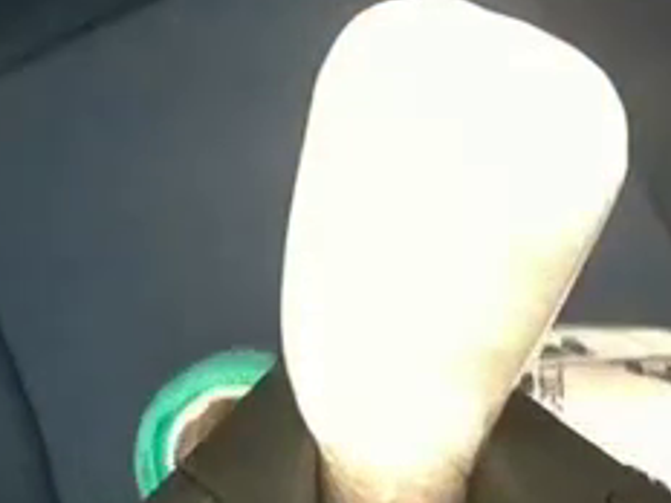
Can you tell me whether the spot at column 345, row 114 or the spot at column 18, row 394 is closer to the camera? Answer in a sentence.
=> Between the spot at column 345, row 114 and the spot at column 18, row 394, the one that comes first in depth is the spot at column 345, row 114.
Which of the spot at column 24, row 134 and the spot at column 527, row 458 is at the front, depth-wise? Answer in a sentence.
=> Comparing the spot at column 24, row 134 with the spot at column 527, row 458, the nearer to the camera is the spot at column 527, row 458.
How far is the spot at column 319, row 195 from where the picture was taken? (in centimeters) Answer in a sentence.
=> Looking through the camera, the spot at column 319, row 195 is about 9 centimeters away.
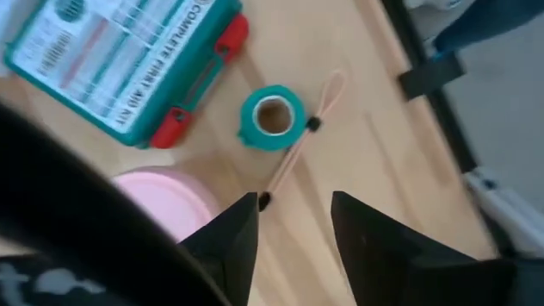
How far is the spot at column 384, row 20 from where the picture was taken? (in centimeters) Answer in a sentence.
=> Looking through the camera, the spot at column 384, row 20 is about 26 centimeters away.
